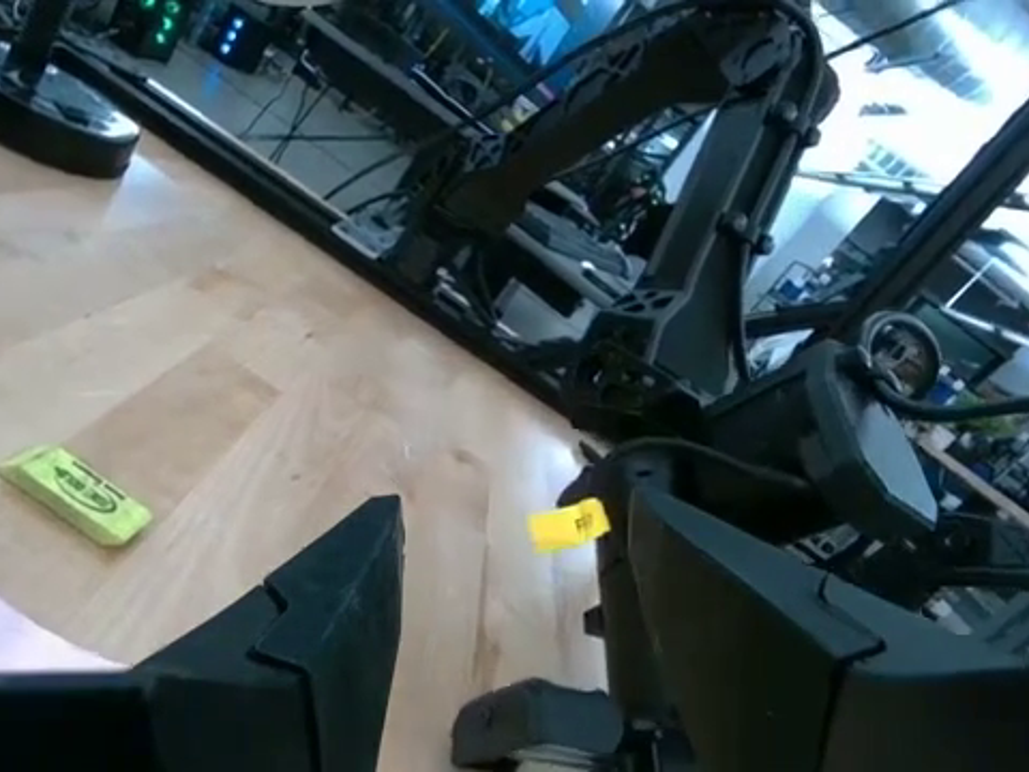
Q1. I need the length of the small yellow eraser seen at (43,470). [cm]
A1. about 5 cm

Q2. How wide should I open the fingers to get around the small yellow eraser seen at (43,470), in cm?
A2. about 2 cm

